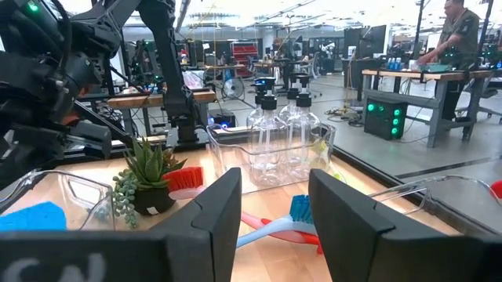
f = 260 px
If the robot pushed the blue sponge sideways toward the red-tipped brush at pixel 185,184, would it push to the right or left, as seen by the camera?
Right

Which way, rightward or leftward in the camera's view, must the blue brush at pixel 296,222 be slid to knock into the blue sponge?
Leftward

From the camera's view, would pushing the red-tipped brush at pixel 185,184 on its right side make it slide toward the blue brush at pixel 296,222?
No

